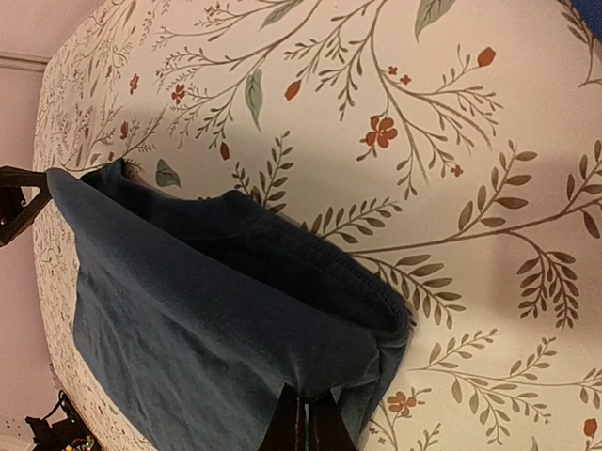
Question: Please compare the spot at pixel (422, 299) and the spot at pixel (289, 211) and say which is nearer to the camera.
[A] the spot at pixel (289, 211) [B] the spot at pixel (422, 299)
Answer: B

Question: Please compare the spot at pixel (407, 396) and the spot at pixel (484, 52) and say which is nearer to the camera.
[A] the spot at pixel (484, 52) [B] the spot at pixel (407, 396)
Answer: A

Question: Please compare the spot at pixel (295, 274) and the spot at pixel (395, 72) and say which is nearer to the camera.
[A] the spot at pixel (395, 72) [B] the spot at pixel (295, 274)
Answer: A

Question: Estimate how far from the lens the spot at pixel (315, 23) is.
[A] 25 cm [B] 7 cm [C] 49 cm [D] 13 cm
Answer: D

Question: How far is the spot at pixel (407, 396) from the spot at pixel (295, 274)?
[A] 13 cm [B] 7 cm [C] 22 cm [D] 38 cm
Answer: B

